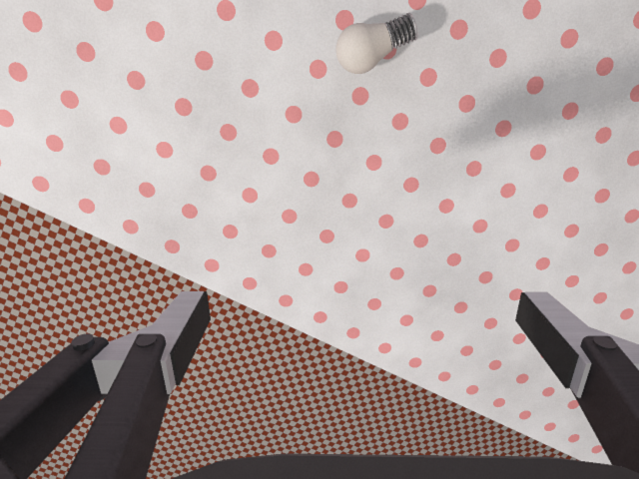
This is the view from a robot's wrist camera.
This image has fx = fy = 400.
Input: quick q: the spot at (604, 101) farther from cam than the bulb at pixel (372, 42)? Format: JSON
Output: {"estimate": true}
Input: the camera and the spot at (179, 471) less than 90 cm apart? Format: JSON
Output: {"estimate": false}
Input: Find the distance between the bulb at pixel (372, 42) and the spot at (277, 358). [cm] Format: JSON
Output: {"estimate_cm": 99.6}
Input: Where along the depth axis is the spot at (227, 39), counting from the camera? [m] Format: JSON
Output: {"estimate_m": 0.185}
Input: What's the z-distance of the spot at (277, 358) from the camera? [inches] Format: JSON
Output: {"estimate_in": 42.2}
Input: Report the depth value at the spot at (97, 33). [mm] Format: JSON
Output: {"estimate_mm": 182}
